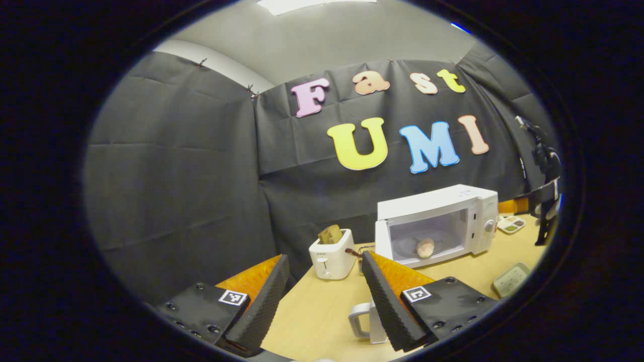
depth order point (271, 207) vs point (444, 206) - farther: Point (271, 207).
camera-to-point (349, 216) distance: 86 cm.
point (274, 79) depth value: 211 cm.
point-to-point distance point (304, 91)–point (444, 206): 119 cm.
point (354, 125) z distance from camera: 91 cm.
camera depth of point (333, 116): 95 cm.
